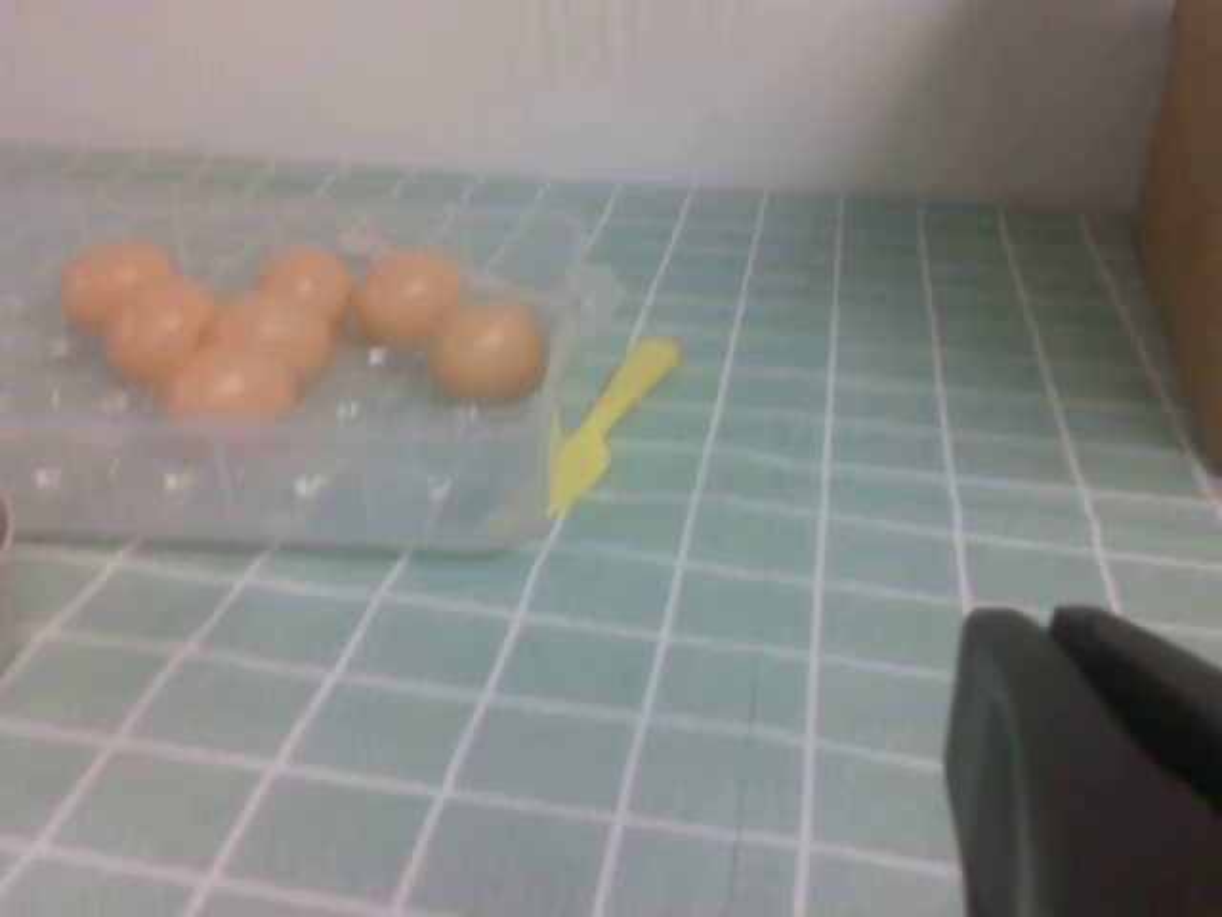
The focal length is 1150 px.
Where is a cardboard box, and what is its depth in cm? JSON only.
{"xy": [1180, 195], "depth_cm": 56.5}
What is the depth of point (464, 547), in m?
0.405
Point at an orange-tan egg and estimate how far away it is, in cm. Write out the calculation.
Position in the image: (409, 291)
Endpoints: (371, 333), (442, 258)
Size in pixels = sqrt((442 - 371)**2 + (333 - 258)**2) = 103 px
Real size ~ 4.7 cm
Distance = focal length * real size / size in pixels = 1150 * 4.7 / 103 = 52.5 cm
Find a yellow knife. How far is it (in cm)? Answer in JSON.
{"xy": [583, 463], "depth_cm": 45.0}
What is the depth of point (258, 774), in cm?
31.5
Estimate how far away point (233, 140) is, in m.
0.782
